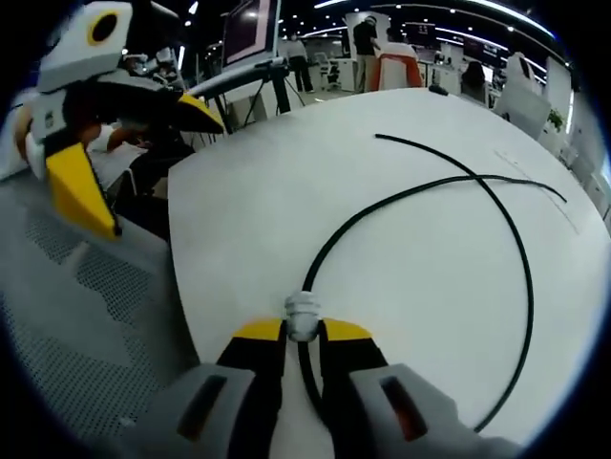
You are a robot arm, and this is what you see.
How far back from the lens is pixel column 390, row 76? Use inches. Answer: 67.3in
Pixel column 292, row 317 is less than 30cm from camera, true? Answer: yes
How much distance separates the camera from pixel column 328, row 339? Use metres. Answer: 0.083m
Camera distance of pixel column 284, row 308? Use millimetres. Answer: 148mm
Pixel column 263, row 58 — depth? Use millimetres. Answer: 314mm
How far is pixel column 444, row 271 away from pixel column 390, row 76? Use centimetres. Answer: 257.3cm
